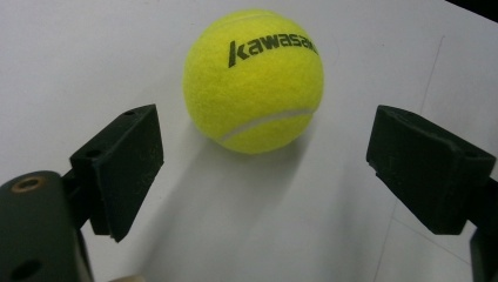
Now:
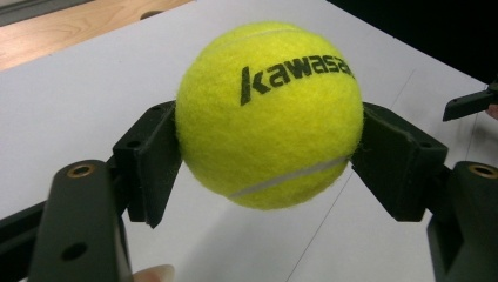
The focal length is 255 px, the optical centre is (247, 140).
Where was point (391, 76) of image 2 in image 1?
[409, 56]
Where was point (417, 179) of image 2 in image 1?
on the gripper
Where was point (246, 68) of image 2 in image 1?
moved
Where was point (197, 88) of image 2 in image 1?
moved
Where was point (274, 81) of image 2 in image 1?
moved
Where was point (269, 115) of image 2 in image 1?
moved
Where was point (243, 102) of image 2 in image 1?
moved
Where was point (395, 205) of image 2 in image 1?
on the gripper
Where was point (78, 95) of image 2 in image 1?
out of view
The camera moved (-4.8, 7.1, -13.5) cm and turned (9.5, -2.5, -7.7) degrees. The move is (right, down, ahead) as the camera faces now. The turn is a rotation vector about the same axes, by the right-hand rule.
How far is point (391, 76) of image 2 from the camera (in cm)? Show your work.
Match in image 1: (409, 56)
Lens distortion: small
With the camera's turn undone = (409, 56) rotated by (-9.5, 2.5, 7.7) degrees = (426, 122)
Disparity in y = 122 - 76 = 46 px
Pixels from centre = 122 - 140 = -18 px
Depth = (focal length * move down - pixels from centre * move ahead) / disparity = (255 * 7.1 - (-18) * (-13.5)) / 46 = (1810.5 - 243) / 46 = 1567.5 / 46 = 34.1 cm
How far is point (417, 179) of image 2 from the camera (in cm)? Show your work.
Match in image 1: it moves with the camera, so can't triangulate
Depth by eye ≈ 7.8 cm
